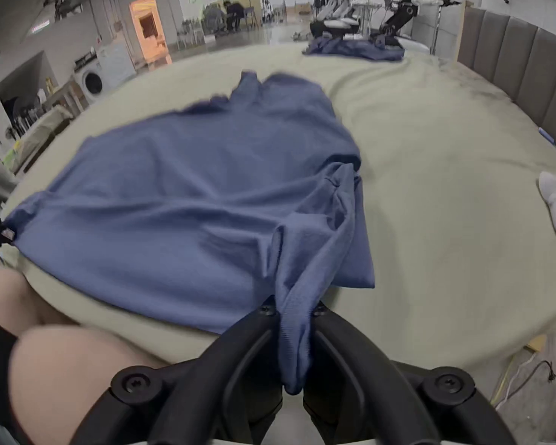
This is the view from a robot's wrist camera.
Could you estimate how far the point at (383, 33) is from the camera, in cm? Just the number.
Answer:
158.0
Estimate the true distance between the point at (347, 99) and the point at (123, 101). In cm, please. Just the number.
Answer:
77.0
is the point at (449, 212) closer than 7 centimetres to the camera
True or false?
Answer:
false
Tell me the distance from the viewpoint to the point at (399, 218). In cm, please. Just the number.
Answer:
18.4
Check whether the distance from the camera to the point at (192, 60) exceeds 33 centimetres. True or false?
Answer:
true
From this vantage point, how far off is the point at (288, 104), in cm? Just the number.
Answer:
29.1
